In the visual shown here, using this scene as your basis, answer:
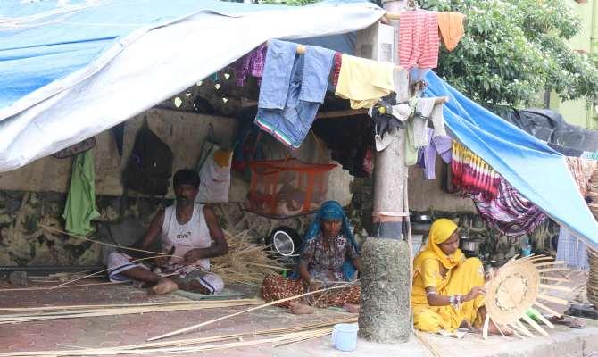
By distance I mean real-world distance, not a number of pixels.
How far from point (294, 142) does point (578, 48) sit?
14.9 m

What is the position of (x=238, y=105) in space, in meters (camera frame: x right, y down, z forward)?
(-0.70, -0.84, 8.30)

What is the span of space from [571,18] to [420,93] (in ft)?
27.0

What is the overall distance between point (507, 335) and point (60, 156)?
14.6 feet

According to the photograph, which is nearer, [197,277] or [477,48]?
[197,277]

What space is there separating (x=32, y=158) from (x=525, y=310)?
4.04 meters

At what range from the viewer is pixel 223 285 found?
7.03 meters

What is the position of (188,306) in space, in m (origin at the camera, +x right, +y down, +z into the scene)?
(-0.95, 1.10, 6.17)

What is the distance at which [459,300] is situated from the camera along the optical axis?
18.9ft

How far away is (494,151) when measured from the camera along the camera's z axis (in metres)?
5.78

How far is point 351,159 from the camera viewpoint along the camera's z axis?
8289mm

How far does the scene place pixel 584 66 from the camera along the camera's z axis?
12086 mm

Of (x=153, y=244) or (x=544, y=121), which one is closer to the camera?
(x=153, y=244)

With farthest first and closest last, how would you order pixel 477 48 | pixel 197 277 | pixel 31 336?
pixel 477 48 > pixel 197 277 > pixel 31 336

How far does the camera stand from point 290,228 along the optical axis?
8.69 m

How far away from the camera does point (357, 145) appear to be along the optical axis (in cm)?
823

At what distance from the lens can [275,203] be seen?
27.5ft

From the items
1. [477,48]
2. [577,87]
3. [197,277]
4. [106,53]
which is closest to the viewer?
[106,53]

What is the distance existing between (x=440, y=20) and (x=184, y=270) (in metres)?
3.39

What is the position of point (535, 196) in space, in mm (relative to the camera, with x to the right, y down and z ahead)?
(1907, 147, 5770)

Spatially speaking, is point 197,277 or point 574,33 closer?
point 197,277

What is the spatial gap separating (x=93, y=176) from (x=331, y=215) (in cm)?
248

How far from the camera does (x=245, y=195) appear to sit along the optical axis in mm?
8484
